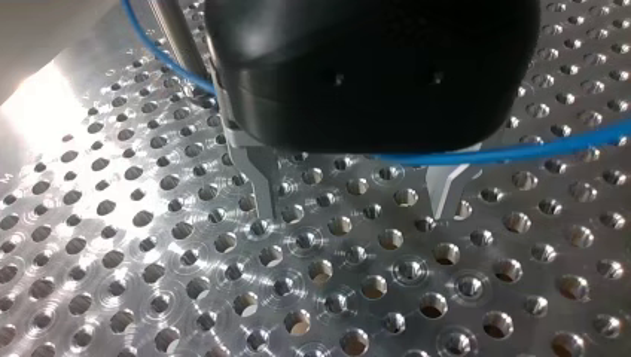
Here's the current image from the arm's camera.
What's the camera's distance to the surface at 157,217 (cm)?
18.8 cm
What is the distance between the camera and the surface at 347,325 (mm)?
149 mm
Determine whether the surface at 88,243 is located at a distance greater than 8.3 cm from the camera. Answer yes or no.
Yes
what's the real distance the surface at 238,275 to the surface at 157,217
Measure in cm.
4.8 cm
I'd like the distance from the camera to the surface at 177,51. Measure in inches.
8.5 in
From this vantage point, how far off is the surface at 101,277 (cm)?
17.4 cm
